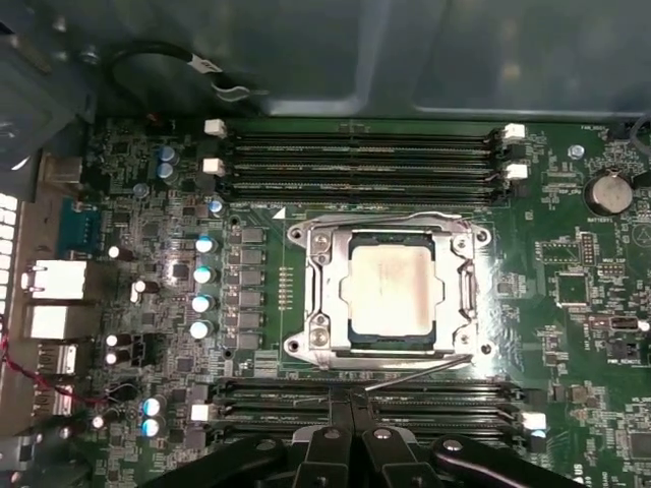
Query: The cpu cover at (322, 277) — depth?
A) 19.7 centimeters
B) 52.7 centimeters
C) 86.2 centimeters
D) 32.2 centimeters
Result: A
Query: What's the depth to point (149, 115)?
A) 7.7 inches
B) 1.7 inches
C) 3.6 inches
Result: A
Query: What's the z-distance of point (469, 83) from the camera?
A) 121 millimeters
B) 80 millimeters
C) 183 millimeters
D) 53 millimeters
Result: C
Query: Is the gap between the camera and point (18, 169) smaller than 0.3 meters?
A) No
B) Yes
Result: B
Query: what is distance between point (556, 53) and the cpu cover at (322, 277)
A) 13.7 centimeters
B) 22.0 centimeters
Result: A
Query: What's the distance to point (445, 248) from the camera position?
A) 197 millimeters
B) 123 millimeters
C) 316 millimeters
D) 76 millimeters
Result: A
